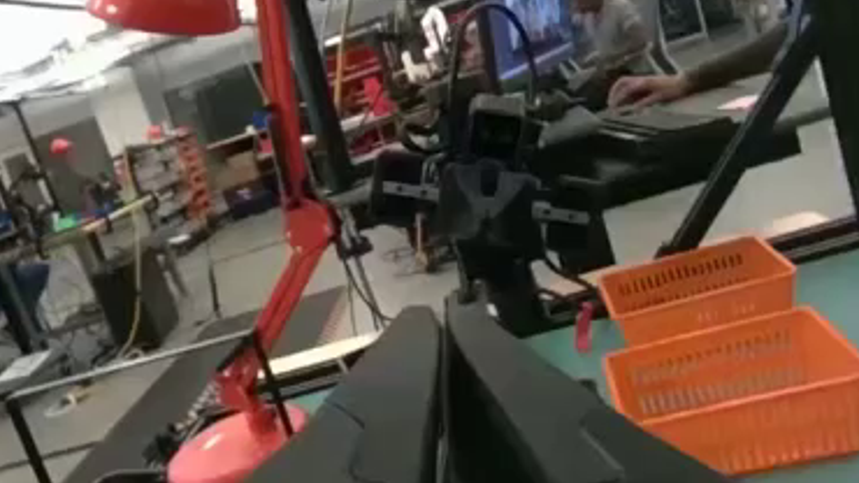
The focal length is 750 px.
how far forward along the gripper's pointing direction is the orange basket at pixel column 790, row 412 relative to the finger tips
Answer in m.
roughly 0.272 metres

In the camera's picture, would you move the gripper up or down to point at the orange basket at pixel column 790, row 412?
down

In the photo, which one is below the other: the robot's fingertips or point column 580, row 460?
point column 580, row 460

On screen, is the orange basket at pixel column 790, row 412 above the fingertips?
no

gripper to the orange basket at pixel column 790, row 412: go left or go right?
right

